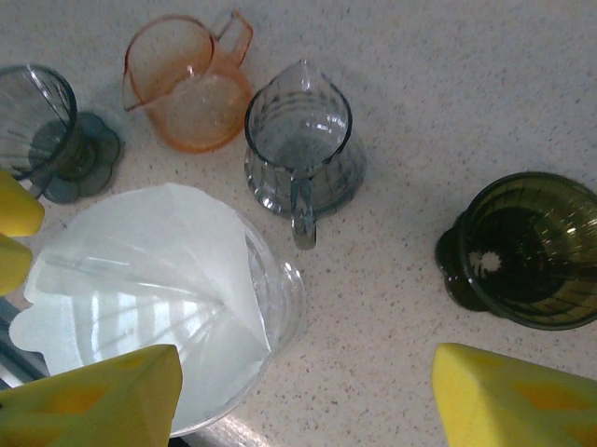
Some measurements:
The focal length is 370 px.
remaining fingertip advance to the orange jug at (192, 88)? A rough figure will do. Roughly 33 cm ahead of the tips.
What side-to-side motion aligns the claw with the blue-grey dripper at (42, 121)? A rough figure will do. Roughly 25 cm left for the blue-grey dripper at (42, 121).
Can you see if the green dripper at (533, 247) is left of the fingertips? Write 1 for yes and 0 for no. 0
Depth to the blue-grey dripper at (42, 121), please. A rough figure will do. About 34 cm from the camera.
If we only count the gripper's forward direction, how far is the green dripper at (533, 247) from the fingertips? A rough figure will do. About 18 cm, forward only.
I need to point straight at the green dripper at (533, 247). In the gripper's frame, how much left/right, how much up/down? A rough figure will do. To center the green dripper at (533, 247) on the tool axis, the gripper moves 18 cm right and 7 cm down.
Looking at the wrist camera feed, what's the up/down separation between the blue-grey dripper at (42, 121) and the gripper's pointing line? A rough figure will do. Should be 1 cm up.
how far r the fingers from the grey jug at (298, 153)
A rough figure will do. Distance is 28 cm.
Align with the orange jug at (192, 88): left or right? That's left.
